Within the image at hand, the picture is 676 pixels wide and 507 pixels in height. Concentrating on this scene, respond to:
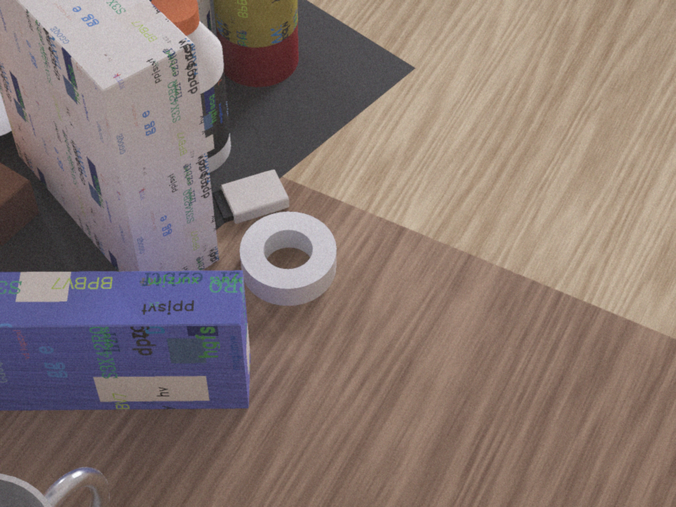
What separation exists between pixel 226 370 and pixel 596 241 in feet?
3.605

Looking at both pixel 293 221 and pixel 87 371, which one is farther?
pixel 293 221

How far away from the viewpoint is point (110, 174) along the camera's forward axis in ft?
2.287

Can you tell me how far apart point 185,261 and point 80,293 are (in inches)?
4.53

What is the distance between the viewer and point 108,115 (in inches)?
25.37

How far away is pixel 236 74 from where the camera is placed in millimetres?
899

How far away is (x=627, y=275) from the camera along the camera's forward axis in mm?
1676

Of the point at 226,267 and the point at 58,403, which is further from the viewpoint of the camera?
the point at 226,267

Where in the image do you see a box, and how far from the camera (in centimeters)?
(113, 125), 65.2 centimeters

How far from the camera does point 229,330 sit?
0.670 metres

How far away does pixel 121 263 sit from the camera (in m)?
0.781

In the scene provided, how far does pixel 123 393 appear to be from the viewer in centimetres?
72.2

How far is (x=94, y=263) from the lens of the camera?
2.638ft

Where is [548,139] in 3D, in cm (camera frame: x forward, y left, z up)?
(182.7, -31.5, 17.0)

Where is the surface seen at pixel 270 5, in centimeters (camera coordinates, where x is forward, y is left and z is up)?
(84.3, 4.7, 17.1)

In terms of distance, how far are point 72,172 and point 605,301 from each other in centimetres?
103.9

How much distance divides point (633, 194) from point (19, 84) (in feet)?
3.885

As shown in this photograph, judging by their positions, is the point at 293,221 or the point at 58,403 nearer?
the point at 58,403
